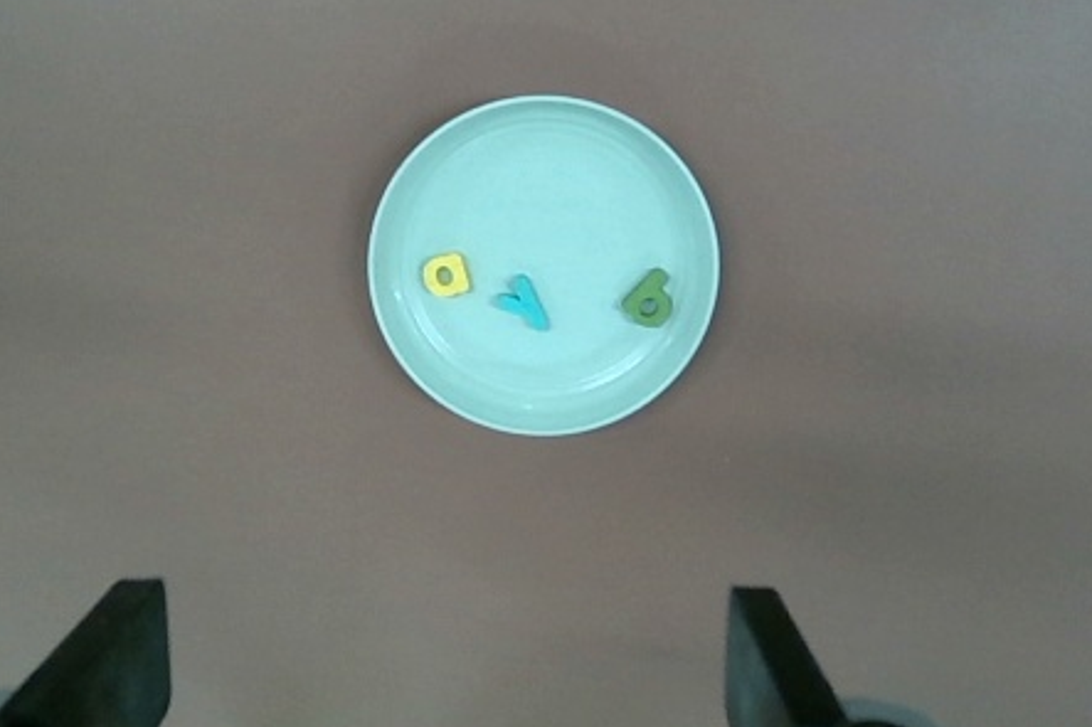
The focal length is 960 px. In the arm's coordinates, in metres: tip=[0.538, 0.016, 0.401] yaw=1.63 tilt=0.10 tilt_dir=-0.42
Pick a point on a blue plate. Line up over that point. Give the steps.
Blue plate: at (558, 200)
Where the gripper would land: (523, 224)
Gap right in the picture: about 0.020 m
Gap up in the picture: about 0.014 m
Picture right, in the arm's axes = (cos(yaw), sin(yaw)) = (cos(1.63), sin(1.63)) = (-0.059, 0.998)
Picture up, in the arm's axes = (-sin(yaw), cos(yaw)) = (-0.998, -0.059)
Move = gap right * picture right + gap up * picture up = 0.020 * (-0.059, 0.998) + 0.014 * (-0.998, -0.059) = (-0.015, 0.019) m
New position = tip + move = (0.538, 0.016) + (-0.015, 0.019) = (0.523, 0.035) m
Distance to move = sqrt((-0.015)^2 + 0.019^2) = 0.024 m
Already lined up (within 0.02 m)? 0.024 >= 0.02, so no
